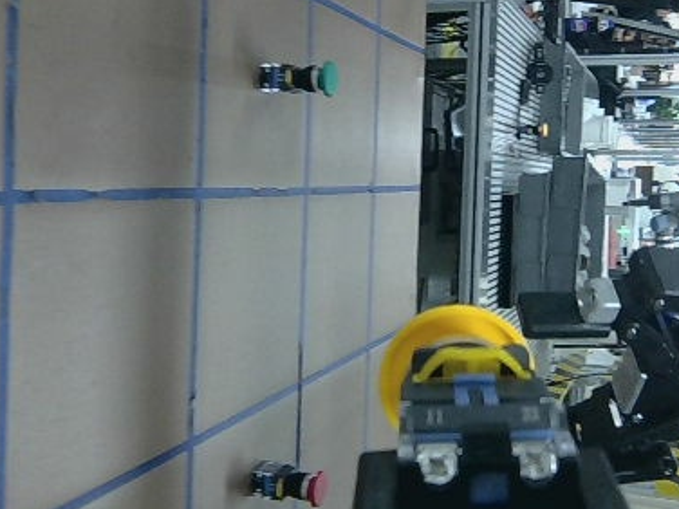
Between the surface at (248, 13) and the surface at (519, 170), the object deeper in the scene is the surface at (519, 170).
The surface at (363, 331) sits 1.247 m from the camera.
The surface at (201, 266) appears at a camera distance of 0.823 m.
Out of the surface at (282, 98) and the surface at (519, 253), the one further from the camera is the surface at (519, 253).
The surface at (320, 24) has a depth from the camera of 1.035 m.
